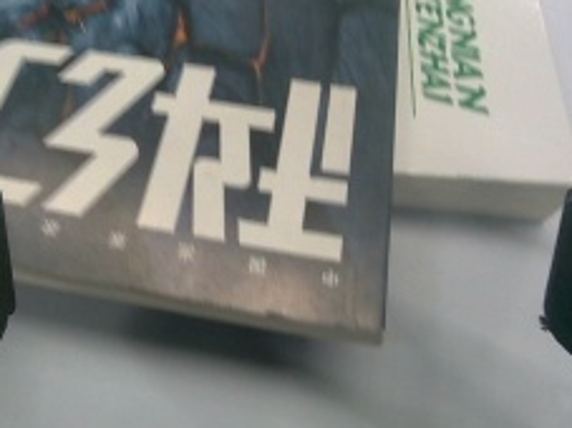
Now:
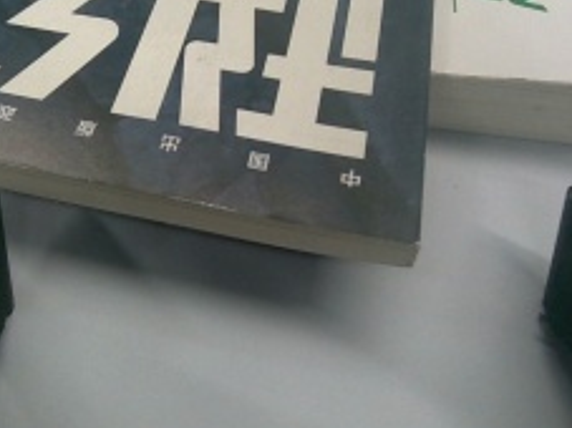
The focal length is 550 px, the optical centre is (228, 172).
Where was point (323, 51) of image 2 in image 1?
[306, 164]
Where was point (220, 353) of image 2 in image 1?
[228, 412]
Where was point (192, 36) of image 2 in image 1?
[199, 153]
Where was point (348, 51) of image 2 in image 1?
[327, 164]
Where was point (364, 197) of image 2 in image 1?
[340, 294]
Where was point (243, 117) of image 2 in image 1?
[243, 227]
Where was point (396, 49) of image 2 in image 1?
[365, 161]
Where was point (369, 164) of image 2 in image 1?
[343, 266]
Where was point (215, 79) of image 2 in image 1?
[219, 193]
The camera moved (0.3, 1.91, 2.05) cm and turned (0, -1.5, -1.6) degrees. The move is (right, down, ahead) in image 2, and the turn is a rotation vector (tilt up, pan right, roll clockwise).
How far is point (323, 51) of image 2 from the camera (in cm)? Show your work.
Same point in image 1: (306, 164)
Lens distortion: small
Corrected for the turn = (306, 164) rotated by (0, 1.5, 1.6) degrees = (321, 166)
Disparity in y = 166 - 51 = 115 px
Pixels from centre = 166 - 172 = -6 px
Depth = (focal length × move down - pixels from centre × move ahead) / disparity = (550 × 1.91 - (-6) × 2.05) / 115 = (1050.5 - (-12.3)) / 115 = 1062.8 / 115 = 9.2 cm
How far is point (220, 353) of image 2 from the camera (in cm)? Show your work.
Same point in image 1: (228, 412)
Lens distortion: small
Corrected for the turn = (228, 412) rotated by (0, 1.5, 1.6) degrees = (236, 412)
Disparity in y = 412 - 353 = 59 px
Pixels from centre = 412 - 172 = 240 px
Depth = (focal length × move down - pixels from centre × move ahead) / disparity = (550 × 1.91 - 240 × 2.05) / 59 = (1050.5 - 492) / 59 = 558.5 / 59 = 9.5 cm
